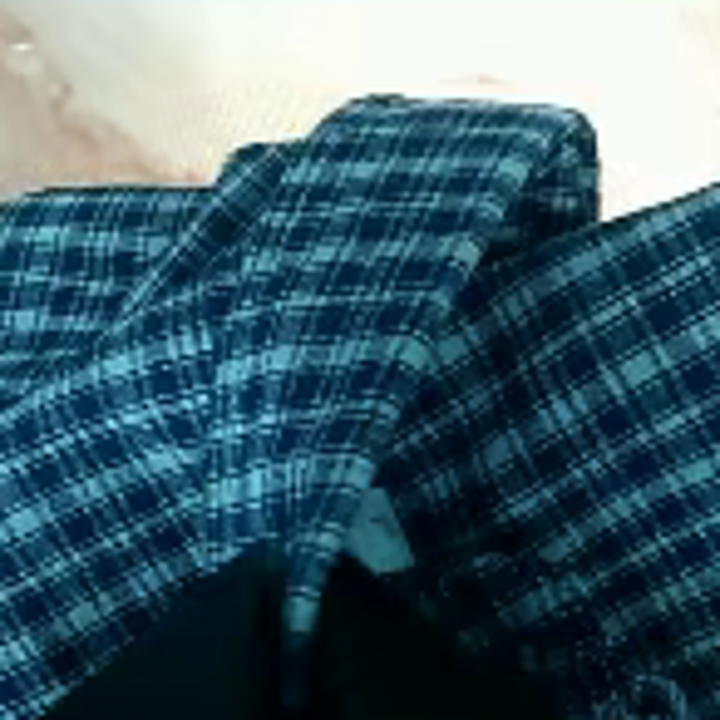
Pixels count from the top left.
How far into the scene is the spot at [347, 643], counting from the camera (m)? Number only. 0.124
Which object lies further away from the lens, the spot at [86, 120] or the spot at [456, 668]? spot at [86, 120]
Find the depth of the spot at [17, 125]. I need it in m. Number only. 0.276
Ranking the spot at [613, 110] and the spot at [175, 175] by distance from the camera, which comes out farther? spot at [175, 175]
